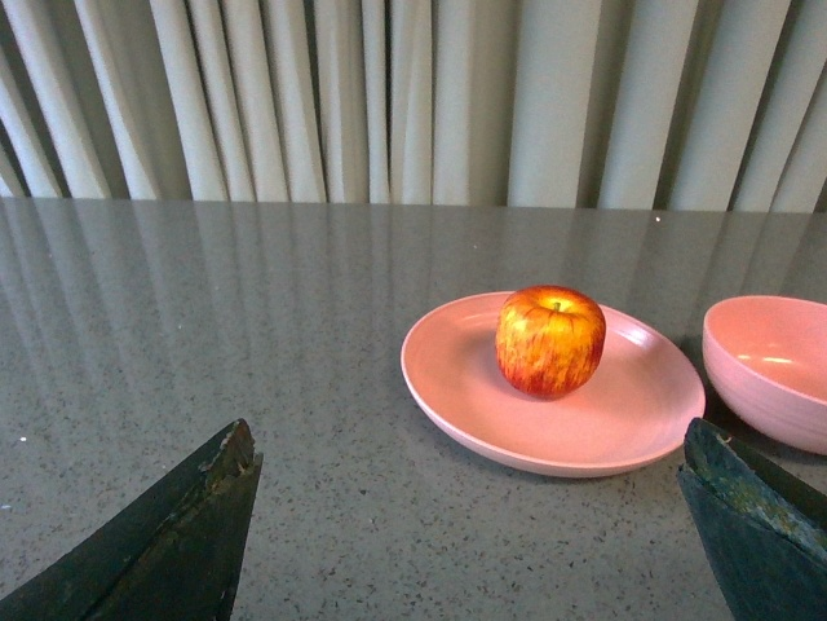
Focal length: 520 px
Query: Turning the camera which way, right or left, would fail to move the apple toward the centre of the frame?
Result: Left
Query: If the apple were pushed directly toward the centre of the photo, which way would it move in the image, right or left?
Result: Left
